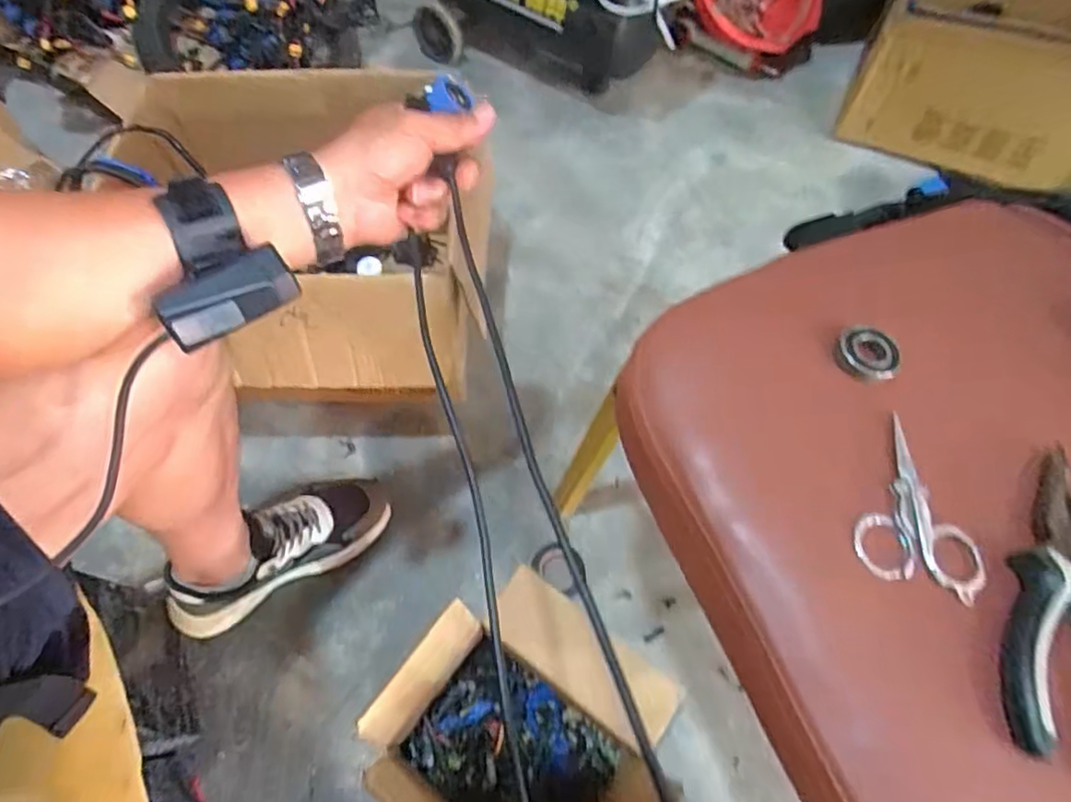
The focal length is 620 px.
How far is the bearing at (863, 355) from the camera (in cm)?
36.0
